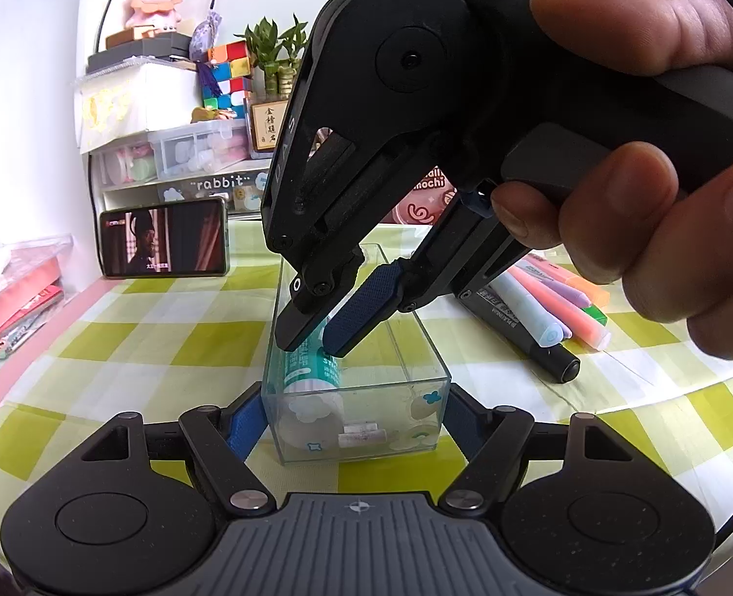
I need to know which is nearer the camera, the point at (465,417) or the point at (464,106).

The point at (464,106).

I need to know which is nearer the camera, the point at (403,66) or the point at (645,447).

The point at (403,66).

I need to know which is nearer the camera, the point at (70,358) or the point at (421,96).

The point at (421,96).

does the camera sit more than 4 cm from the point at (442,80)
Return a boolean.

True

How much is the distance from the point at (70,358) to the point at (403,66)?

28.2 cm.

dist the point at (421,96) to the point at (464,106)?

1.2 cm.

